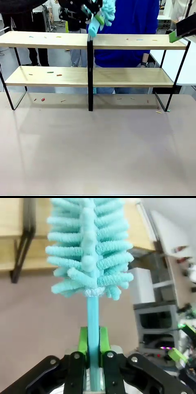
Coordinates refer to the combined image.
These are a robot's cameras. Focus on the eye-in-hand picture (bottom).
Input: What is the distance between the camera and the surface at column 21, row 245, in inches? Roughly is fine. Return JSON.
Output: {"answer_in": 10}
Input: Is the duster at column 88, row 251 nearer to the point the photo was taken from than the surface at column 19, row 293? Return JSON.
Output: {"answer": true}
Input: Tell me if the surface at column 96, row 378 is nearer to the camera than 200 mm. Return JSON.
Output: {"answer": true}
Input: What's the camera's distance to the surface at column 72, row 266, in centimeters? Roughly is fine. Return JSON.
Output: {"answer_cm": 10}
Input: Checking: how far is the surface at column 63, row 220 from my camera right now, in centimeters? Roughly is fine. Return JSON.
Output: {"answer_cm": 10}
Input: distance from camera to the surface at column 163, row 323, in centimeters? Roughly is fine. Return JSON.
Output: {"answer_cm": 218}
